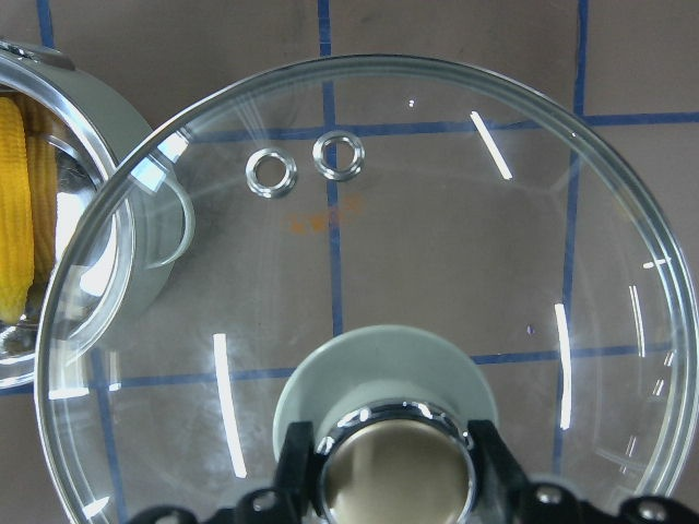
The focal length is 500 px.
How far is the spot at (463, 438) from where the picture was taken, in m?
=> about 0.135 metres
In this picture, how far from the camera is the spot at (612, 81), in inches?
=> about 18.7 inches
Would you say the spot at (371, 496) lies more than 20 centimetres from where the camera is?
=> no
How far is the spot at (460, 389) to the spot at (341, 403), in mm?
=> about 37 millimetres
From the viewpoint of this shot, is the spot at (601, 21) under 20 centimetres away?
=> no
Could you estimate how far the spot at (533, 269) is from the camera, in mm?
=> about 496 millimetres
